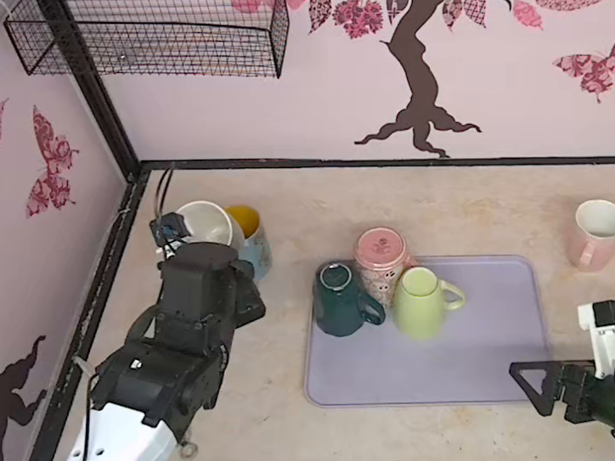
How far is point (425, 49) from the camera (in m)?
1.102
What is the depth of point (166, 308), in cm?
55.4
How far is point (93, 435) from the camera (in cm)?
47.6
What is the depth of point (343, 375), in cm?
95.3
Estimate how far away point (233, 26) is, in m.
0.823
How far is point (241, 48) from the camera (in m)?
0.866
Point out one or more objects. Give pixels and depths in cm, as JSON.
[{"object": "pink patterned mug", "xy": [593, 240], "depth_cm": 98.7}, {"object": "dark green mug", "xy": [343, 306], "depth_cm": 94.4}, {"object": "pink round mug", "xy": [383, 255], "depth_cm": 96.0}, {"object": "black wire basket", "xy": [160, 9], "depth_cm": 96.4}, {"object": "lavender plastic tray", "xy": [500, 321], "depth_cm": 100.1}]
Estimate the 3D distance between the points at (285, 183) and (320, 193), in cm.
8.0
